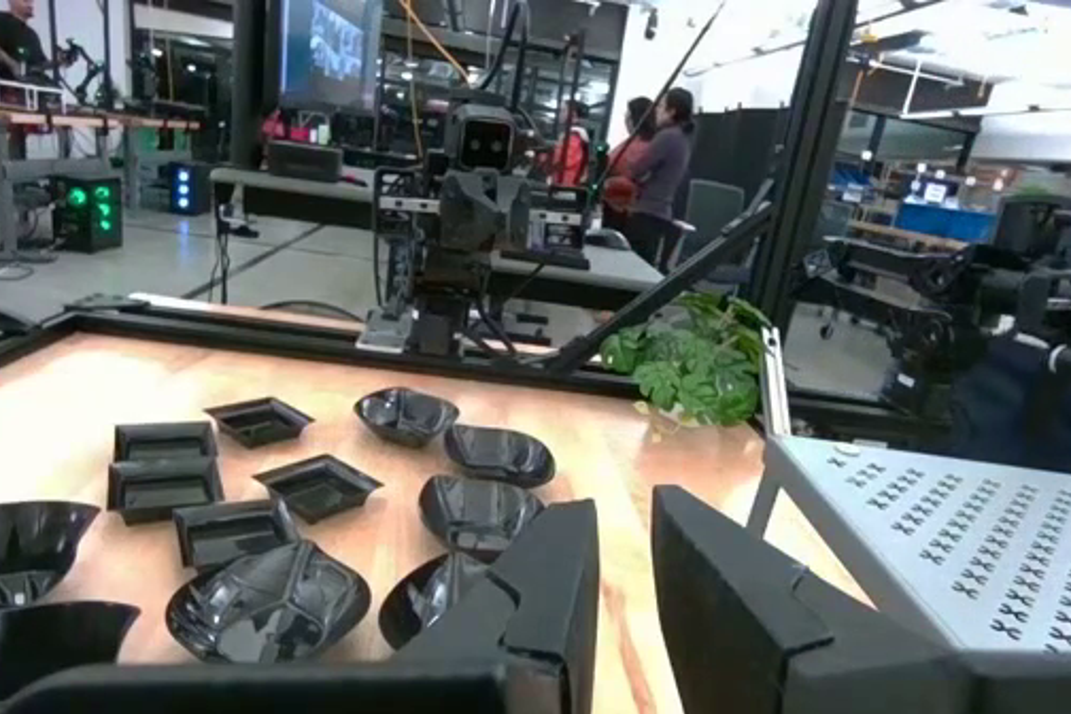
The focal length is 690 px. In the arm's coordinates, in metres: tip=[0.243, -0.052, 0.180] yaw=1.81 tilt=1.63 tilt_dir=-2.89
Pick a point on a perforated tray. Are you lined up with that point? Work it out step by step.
Perforated tray: pixel (1016, 559)
Where the gripper would land if it went straight down: below the image
Error right in the image: about 0.137 m
Error up in the image: about 0.084 m
Image right, in the arm's axes = (cos(yaw), sin(yaw)) = (cos(1.81), sin(1.81)) = (-0.237, 0.972)
Image up, in the arm's axes = (-sin(yaw), cos(yaw)) = (-0.972, -0.237)
Move = error right * image right + error up * image up = 0.137 * (-0.237, 0.972) + 0.084 * (-0.972, -0.237) = (-0.114, 0.113) m
Goal = tip + move = (0.243, -0.052) + (-0.114, 0.113) = (0.129, 0.061) m
Length of the move = sqrt((-0.114)^2 + 0.113^2) = 0.161 m
Lined up (within 0.02 m)? 0.161 >= 0.02, so no
